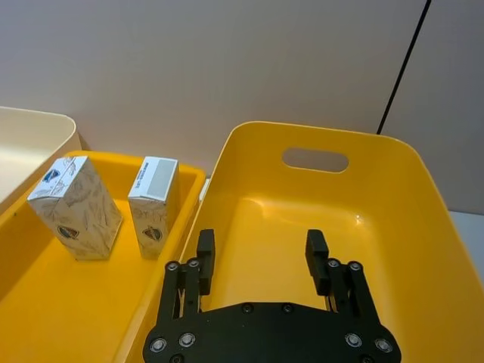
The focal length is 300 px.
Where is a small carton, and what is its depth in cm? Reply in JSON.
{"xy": [71, 200], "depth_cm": 27.2}
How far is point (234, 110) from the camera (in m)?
0.369
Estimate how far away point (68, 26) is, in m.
0.334
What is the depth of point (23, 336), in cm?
27.1
